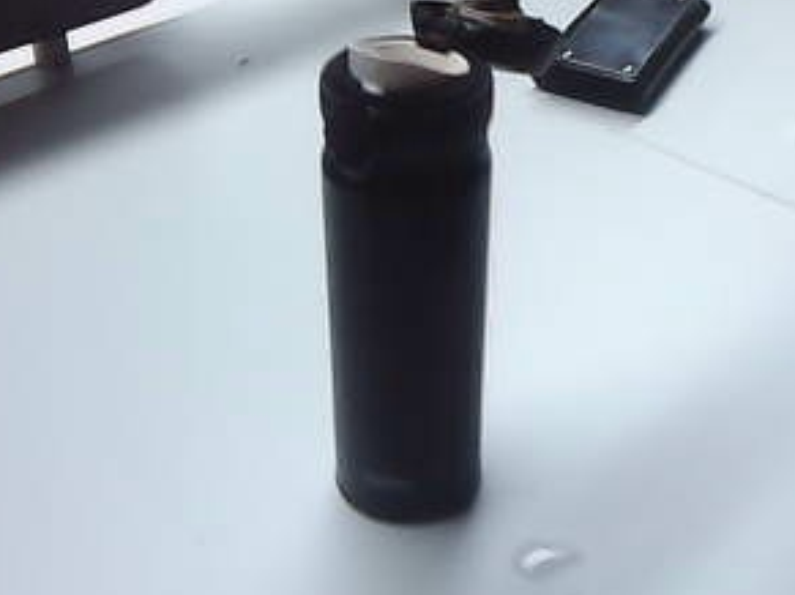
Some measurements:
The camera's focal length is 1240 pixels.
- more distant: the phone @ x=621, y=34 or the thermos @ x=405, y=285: The phone.
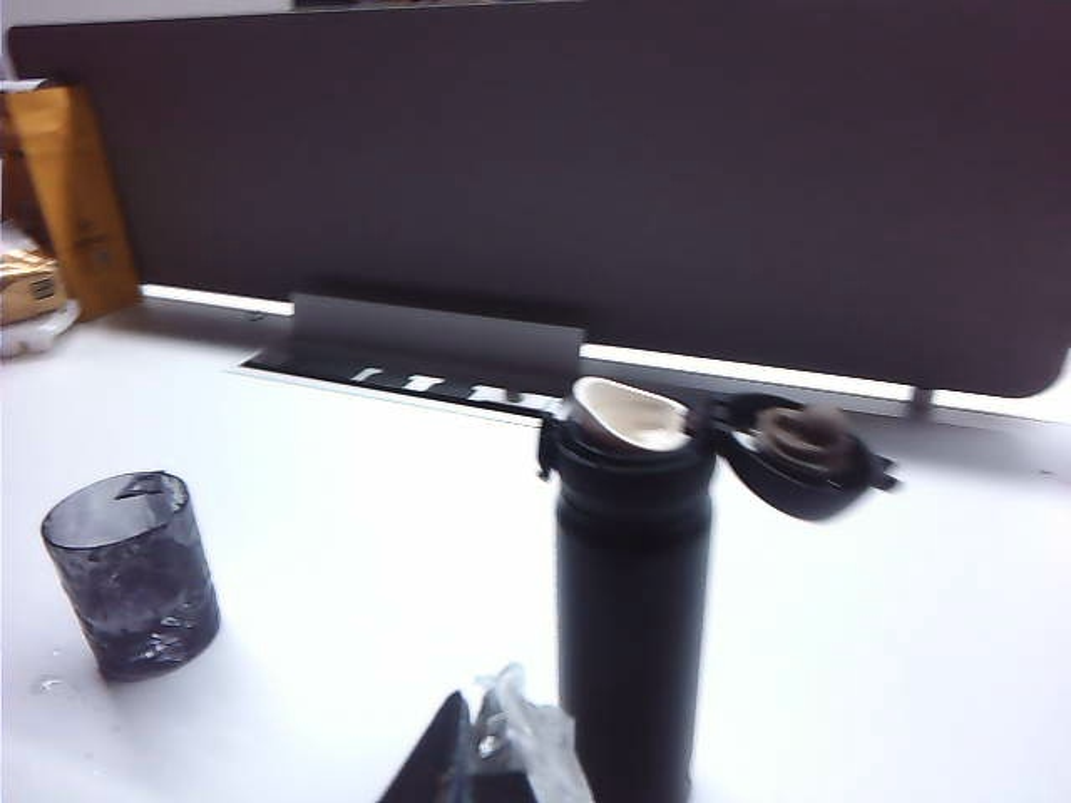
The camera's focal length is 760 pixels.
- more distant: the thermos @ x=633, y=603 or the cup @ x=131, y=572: The cup.
